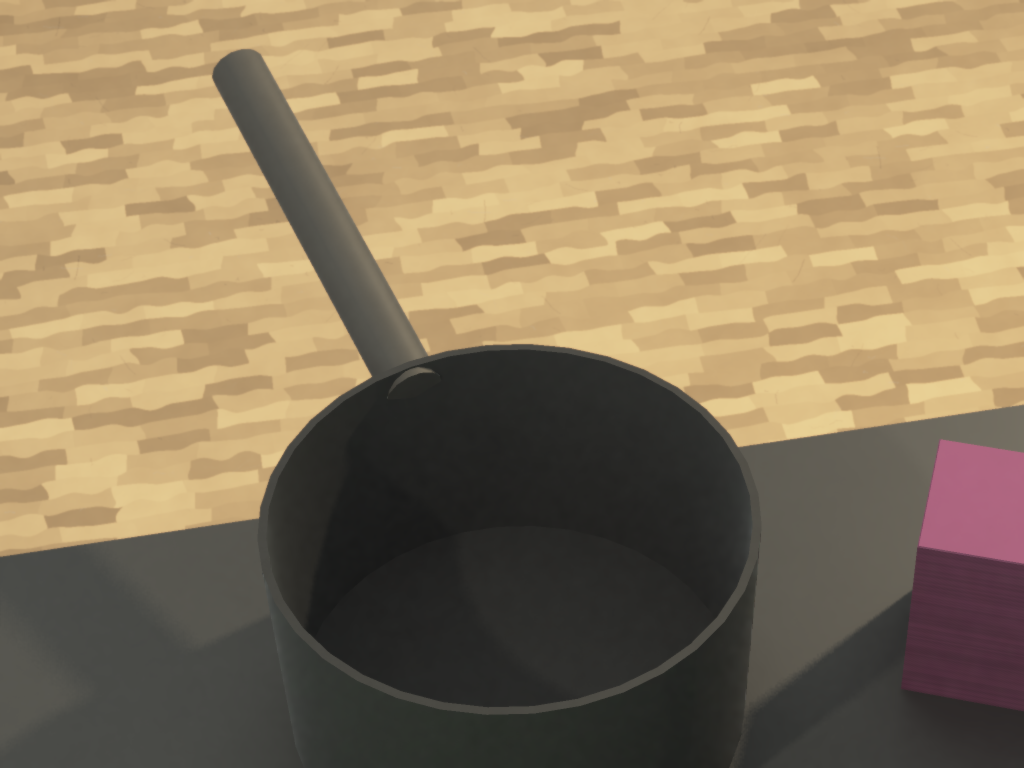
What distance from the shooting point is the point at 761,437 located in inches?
85.17

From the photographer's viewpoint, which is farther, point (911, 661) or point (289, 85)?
point (289, 85)

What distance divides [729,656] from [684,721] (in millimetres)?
27

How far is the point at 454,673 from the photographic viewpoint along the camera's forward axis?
937 mm

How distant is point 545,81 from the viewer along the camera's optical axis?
252.3cm

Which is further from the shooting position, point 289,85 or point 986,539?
point 289,85

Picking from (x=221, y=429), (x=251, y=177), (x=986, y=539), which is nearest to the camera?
(x=986, y=539)

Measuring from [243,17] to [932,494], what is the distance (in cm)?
181.9

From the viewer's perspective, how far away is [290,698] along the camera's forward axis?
88.7 centimetres

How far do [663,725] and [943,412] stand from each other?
1.38 meters

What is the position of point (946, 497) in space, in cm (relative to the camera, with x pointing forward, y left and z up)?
(89.3, -15.1, -3.9)

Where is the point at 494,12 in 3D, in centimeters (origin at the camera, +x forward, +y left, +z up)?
(260.8, 1.8, 37.7)

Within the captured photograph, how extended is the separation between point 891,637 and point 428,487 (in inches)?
7.11

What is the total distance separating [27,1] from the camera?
8.686ft

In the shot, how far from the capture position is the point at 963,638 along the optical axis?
0.90 meters

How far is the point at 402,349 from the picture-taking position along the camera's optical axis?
0.93 meters

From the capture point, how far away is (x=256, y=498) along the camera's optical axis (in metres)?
2.13

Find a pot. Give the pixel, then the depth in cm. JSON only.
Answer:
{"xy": [493, 534], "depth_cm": 98.6}
